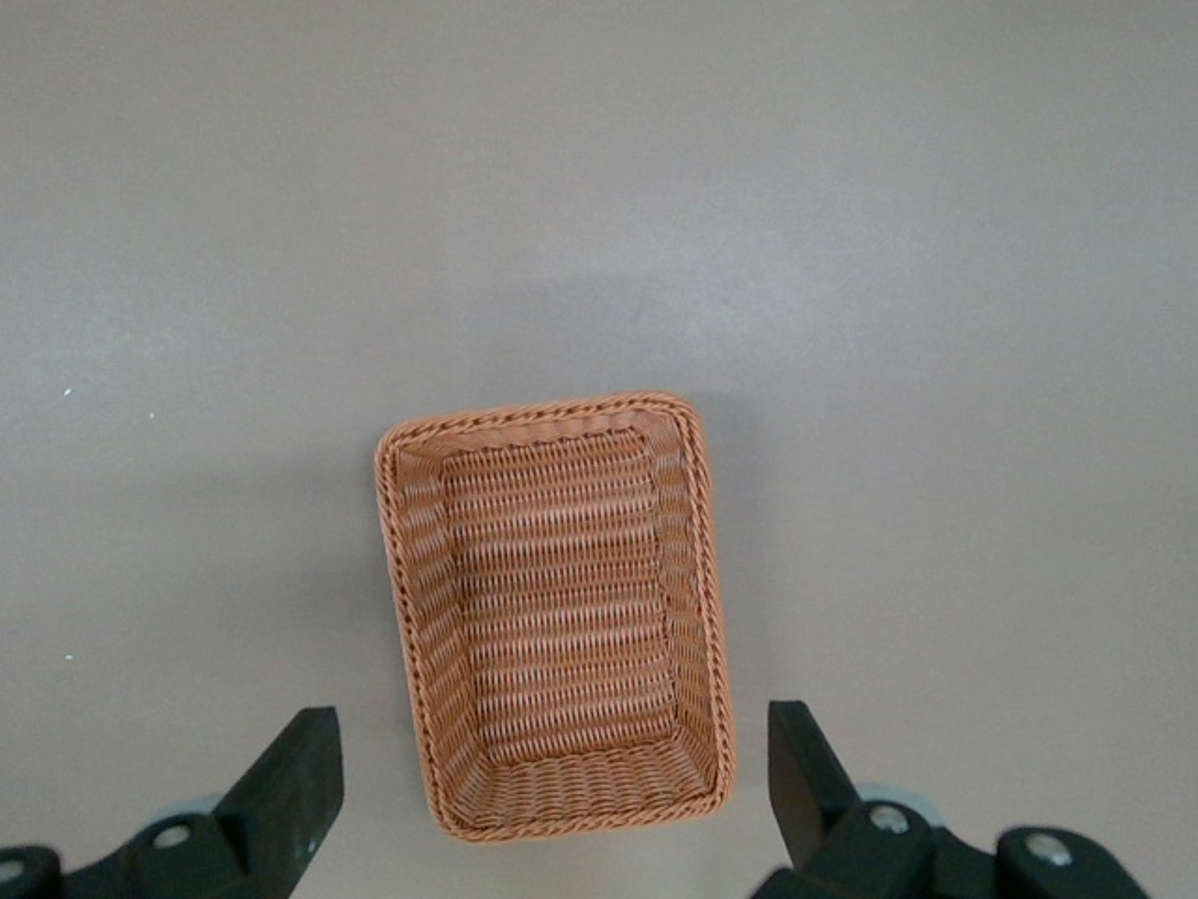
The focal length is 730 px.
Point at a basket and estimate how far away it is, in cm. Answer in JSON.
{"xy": [547, 529], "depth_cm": 59.2}
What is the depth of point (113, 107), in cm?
56.2
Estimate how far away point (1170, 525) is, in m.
0.597
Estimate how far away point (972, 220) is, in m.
0.569
